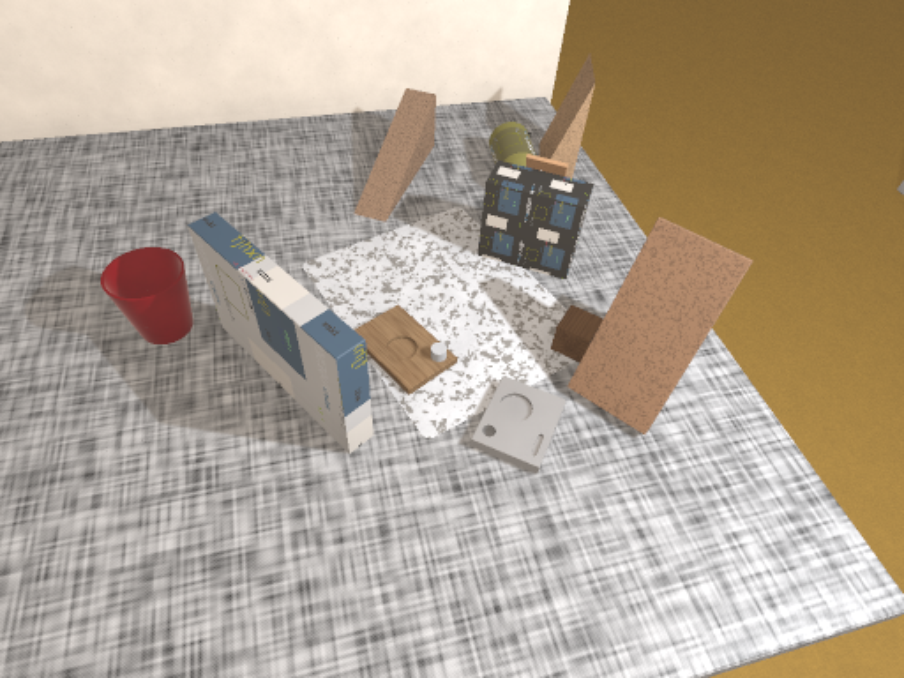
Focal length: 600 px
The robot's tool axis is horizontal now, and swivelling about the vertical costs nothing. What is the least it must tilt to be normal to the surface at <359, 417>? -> about 0°
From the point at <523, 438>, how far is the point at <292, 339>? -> about 9.3 inches
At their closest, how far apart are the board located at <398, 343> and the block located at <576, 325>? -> about 4.2 inches
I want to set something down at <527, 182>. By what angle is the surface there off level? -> about 2°
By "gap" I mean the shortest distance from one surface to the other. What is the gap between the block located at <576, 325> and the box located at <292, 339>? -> about 8.7 inches
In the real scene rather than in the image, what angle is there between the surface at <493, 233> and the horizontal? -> about 90°
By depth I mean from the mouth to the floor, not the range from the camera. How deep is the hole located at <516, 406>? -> about 0.2 inches
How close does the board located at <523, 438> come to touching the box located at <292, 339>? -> about 3.7 inches
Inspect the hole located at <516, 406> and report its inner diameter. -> about 1.3 inches
